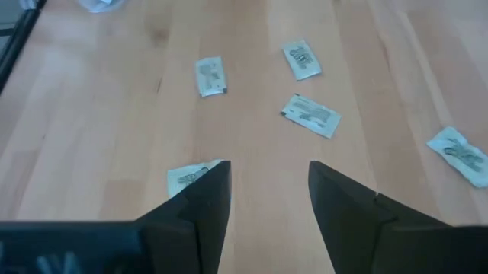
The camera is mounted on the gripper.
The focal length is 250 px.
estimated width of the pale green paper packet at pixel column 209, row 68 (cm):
3.7
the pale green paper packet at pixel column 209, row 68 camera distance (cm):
32.5
